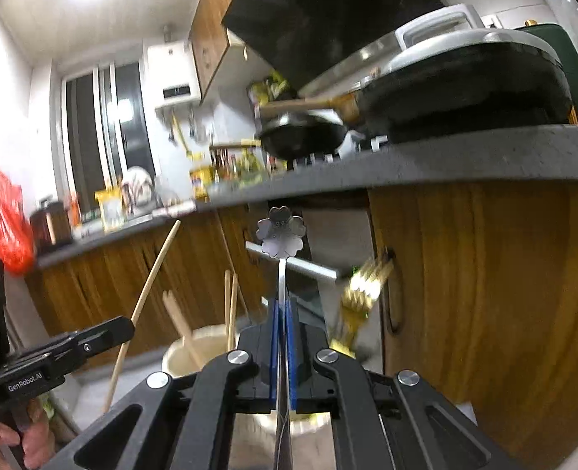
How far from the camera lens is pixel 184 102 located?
1.537m

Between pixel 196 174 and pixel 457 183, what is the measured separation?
62.65 inches

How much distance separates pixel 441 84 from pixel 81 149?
2185 millimetres

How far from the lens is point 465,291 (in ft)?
0.826

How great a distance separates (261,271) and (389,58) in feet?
3.157

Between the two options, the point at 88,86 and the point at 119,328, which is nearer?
the point at 119,328

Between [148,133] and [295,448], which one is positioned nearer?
[295,448]

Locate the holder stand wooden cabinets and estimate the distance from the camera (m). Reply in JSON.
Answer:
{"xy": [491, 305], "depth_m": 0.219}

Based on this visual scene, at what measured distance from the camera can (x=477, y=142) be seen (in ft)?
0.569

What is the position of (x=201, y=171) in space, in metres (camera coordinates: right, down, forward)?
(-0.566, -0.419, 1.568)

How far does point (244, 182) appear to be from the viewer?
4.682 ft

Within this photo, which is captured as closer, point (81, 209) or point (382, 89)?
point (382, 89)

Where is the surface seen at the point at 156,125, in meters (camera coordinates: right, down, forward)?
(-0.960, -0.815, 1.585)

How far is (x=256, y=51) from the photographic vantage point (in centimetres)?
103.5

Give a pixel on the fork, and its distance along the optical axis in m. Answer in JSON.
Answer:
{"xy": [362, 297], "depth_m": 0.177}

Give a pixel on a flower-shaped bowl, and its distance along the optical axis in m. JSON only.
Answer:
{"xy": [281, 232], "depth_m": 0.142}

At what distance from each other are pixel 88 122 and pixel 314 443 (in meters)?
2.277

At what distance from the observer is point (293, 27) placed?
32.19 inches

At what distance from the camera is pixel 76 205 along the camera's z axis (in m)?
1.396

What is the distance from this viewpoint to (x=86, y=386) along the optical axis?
0.949m
